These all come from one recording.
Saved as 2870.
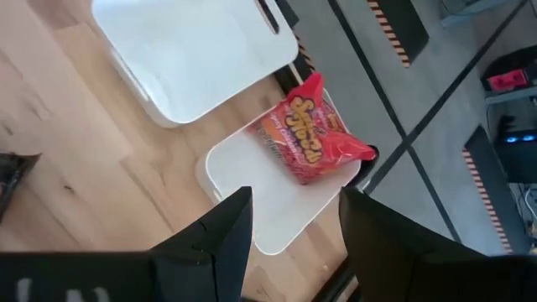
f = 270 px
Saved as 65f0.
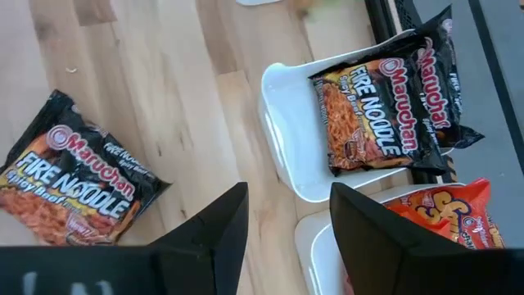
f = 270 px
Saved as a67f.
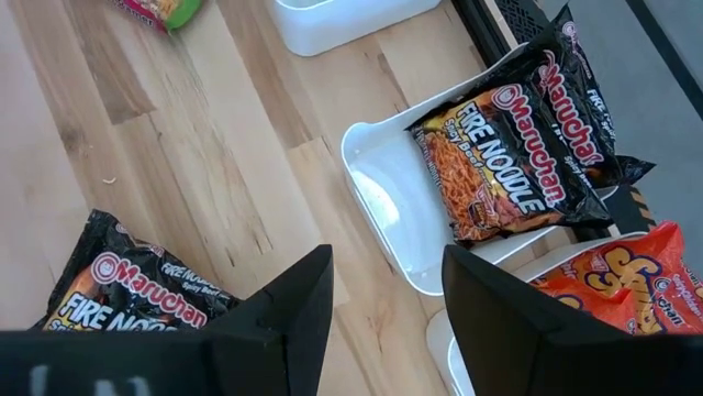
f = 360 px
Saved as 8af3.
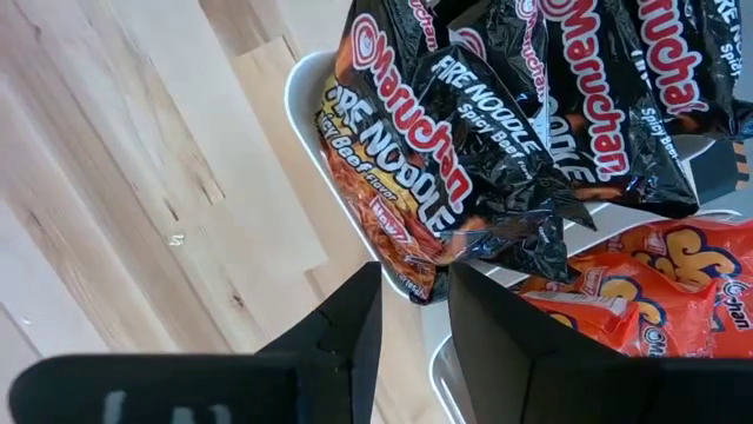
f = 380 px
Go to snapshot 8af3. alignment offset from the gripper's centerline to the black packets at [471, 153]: 0.02 m to the right, then 0.03 m up.
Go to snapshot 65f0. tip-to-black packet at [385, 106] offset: 0.11 m to the right, then 0.00 m up, then 0.18 m forward.
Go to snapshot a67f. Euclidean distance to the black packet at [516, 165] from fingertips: 0.20 m.
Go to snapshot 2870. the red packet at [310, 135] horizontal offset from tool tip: 0.03 m to the right.
